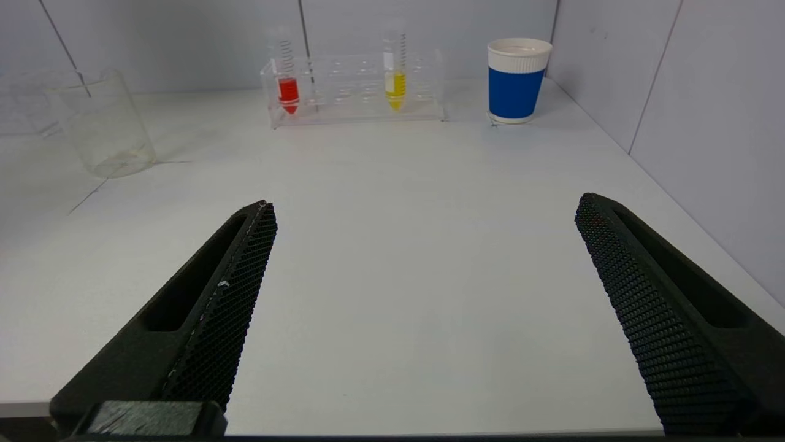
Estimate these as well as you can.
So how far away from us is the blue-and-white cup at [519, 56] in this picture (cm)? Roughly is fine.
Estimated at 46 cm.
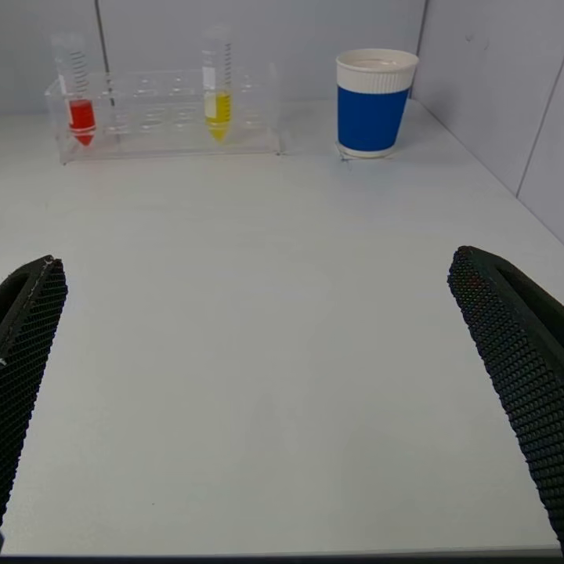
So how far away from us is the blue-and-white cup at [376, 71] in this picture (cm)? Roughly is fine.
Estimated at 46 cm.
